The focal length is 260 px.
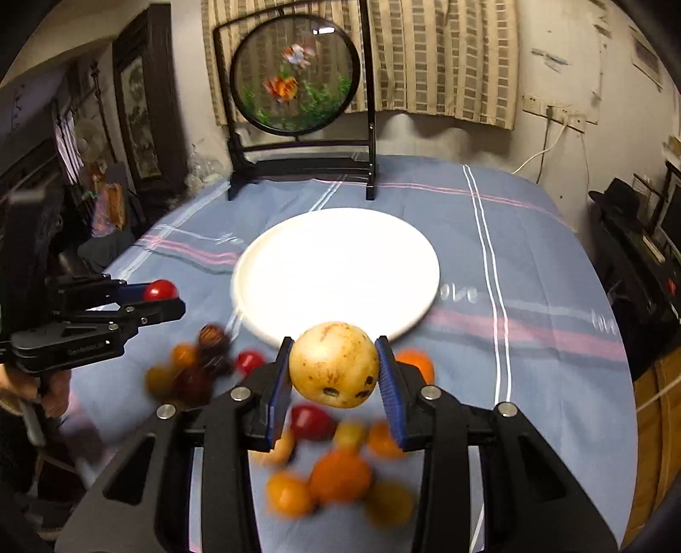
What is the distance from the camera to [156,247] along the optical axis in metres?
0.442

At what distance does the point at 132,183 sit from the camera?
4.851ft

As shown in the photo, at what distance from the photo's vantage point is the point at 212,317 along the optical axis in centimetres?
30.9

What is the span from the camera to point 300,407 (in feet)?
0.634

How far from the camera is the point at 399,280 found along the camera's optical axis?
12.77 inches

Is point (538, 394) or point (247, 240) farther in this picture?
point (247, 240)

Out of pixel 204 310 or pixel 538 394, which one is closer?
pixel 538 394

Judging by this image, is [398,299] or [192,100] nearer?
[398,299]

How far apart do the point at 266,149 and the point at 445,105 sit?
76.2 cm

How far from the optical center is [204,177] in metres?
1.354

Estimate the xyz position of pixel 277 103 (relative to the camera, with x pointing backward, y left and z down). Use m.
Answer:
(-0.474, 0.132, -0.386)

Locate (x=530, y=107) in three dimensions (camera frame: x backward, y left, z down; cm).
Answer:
(-68.7, -80.8, -71.1)

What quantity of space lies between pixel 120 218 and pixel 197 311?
1.850m

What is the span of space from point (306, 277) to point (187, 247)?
0.846 feet

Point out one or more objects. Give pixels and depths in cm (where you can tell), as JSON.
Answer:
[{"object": "speckled yellow round fruit", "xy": [334, 364], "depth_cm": 9.2}, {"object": "empty white round plate", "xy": [298, 332]}, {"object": "blue-clothed counter", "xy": [532, 264], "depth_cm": 31.4}]

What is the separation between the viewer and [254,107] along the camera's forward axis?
485mm

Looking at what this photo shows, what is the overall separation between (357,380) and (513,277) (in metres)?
0.316

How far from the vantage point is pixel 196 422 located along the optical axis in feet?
0.197
